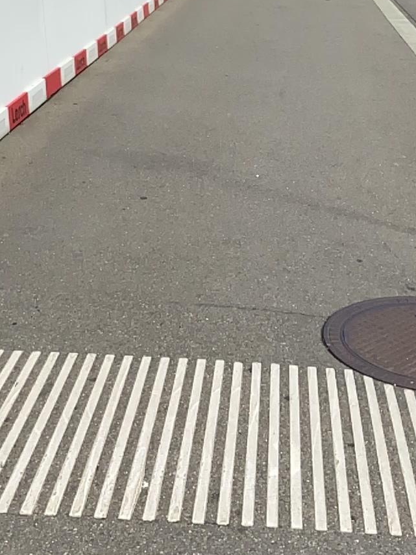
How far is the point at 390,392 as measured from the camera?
325 cm

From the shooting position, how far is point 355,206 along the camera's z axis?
484cm

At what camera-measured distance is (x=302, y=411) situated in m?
3.10

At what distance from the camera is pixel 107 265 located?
13.7 ft

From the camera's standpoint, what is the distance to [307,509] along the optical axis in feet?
8.63

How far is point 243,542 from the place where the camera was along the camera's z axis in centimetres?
250

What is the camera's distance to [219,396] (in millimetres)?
3181
